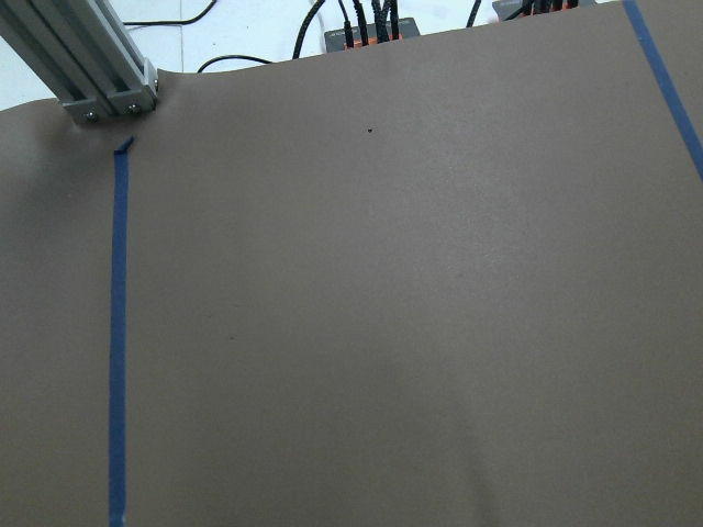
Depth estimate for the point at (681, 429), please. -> 0.282 m
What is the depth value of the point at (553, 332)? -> 0.308 m
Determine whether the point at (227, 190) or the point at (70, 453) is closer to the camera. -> the point at (70, 453)
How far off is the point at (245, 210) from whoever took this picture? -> 0.355 m
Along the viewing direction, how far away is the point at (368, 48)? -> 0.398 m
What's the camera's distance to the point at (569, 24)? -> 0.392 m
